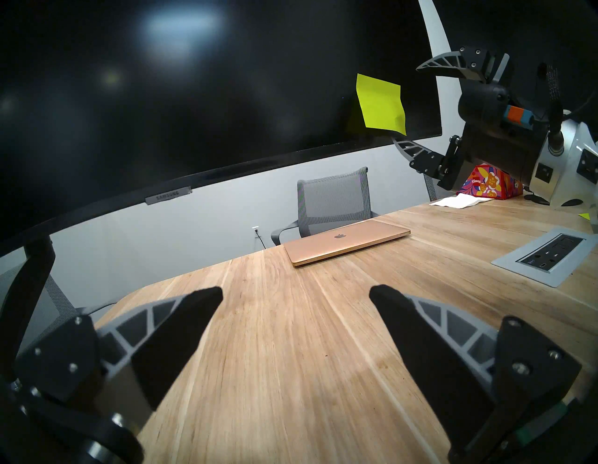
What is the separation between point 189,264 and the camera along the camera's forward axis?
2469 millimetres

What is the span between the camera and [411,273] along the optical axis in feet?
1.24

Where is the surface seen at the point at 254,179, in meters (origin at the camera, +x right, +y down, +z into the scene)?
(-0.463, -0.557, 2.456)

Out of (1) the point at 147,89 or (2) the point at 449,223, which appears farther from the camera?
(2) the point at 449,223

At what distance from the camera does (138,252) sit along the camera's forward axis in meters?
2.32

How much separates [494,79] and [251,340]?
40.7 cm

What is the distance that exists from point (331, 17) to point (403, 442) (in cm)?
42.8

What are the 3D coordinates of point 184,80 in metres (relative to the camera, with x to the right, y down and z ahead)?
(-0.110, -0.147, 0.199)

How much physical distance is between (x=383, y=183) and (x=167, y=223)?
2.46 metres

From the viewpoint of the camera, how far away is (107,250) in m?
2.14

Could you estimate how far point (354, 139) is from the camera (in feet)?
0.93

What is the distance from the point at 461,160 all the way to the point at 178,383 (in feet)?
1.29

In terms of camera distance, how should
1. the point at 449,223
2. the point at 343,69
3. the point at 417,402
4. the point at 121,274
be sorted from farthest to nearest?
the point at 121,274
the point at 449,223
the point at 343,69
the point at 417,402

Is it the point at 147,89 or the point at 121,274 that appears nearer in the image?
the point at 147,89

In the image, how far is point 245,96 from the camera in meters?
0.23

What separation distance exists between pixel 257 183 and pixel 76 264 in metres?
2.04

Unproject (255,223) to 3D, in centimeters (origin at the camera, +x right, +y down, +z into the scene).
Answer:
(-46.5, -8.1, 251.9)

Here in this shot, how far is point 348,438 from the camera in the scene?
0.495 feet

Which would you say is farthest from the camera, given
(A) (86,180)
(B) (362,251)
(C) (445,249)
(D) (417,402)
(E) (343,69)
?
(B) (362,251)

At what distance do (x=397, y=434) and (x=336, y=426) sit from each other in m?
0.05

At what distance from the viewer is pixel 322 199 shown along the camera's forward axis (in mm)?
1376

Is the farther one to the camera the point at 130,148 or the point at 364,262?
the point at 364,262

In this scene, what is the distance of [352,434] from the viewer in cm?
15.3
